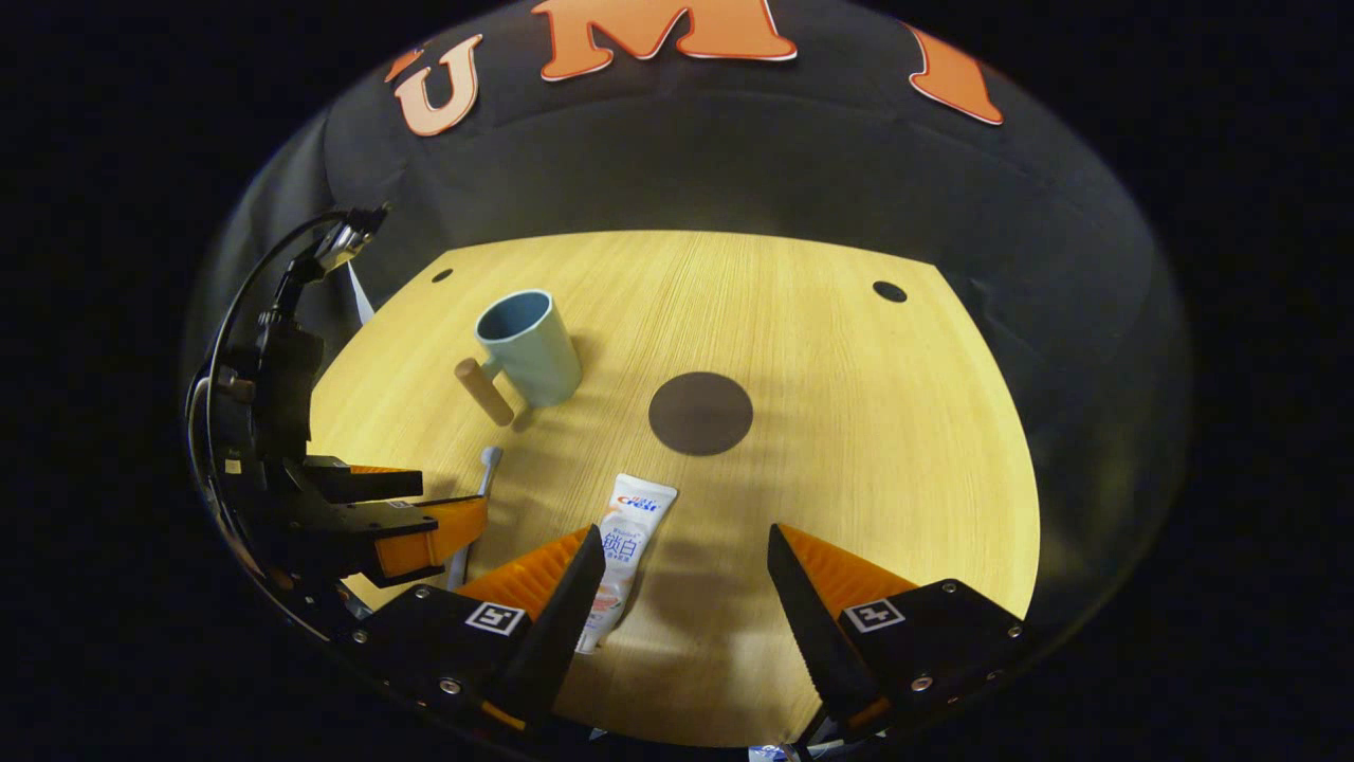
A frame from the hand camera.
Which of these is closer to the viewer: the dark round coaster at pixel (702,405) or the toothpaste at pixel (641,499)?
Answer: the toothpaste
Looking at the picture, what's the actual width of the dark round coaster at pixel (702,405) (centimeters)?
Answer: My estimate is 8.3 cm.
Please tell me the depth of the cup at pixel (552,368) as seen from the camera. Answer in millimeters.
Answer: It's roughly 262 mm from the lens.
